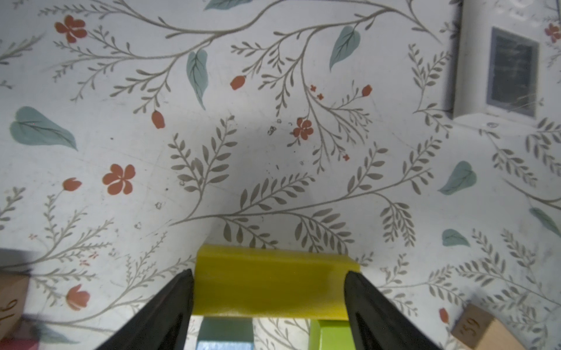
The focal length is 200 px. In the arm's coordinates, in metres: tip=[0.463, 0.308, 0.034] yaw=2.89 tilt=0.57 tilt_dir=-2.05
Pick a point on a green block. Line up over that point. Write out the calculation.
Green block: pixel (330, 333)
Where the gripper would land: (271, 276)
Error right in the picture ≈ 0.032 m
Error up in the picture ≈ -0.029 m
Picture right, in the arm's axes = (cos(yaw), sin(yaw)) = (cos(2.89), sin(2.89)) = (-0.969, 0.249)
Picture up, in the arm's axes = (-sin(yaw), cos(yaw)) = (-0.249, -0.969)
Move = error right * picture right + error up * picture up = 0.032 * (-0.969, 0.249) + (-0.029) * (-0.249, -0.969) = (-0.024, 0.036) m
New position = tip + move = (0.463, 0.308) + (-0.024, 0.036) = (0.439, 0.344) m
Distance to move = sqrt((-0.024)^2 + 0.036^2) = 0.043 m
Already lined up (within 0.02 m)? 0.043 >= 0.02, so no
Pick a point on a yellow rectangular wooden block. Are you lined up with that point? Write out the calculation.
Yellow rectangular wooden block: pixel (250, 282)
Where the gripper would land: (271, 276)
Error right in the picture ≈ -0.012 m
Error up in the picture ≈ -0.002 m
Picture right, in the arm's axes = (cos(yaw), sin(yaw)) = (cos(2.89), sin(2.89)) = (-0.969, 0.249)
Picture up, in the arm's axes = (-sin(yaw), cos(yaw)) = (-0.249, -0.969)
Move = error right * picture right + error up * picture up = -0.012 * (-0.969, 0.249) + (-0.002) * (-0.249, -0.969) = (0.012, -0.001) m
New position = tip + move = (0.463, 0.308) + (0.012, -0.001) = (0.475, 0.307) m
Distance to move = sqrt(0.012^2 + (-0.001)^2) = 0.012 m
Lined up (within 0.02 m)? 0.012 < 0.02, so yes
